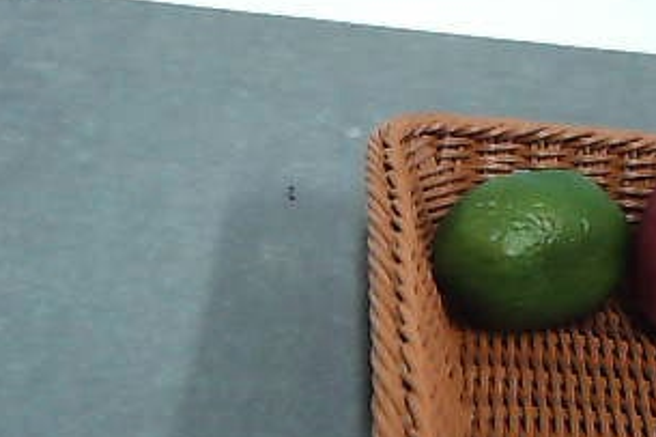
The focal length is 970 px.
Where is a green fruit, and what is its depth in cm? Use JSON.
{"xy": [532, 244], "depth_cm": 33.9}
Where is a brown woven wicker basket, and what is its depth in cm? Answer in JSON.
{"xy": [489, 416], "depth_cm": 32.4}
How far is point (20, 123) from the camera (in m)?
0.51
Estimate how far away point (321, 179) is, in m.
0.49
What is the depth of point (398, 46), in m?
0.69
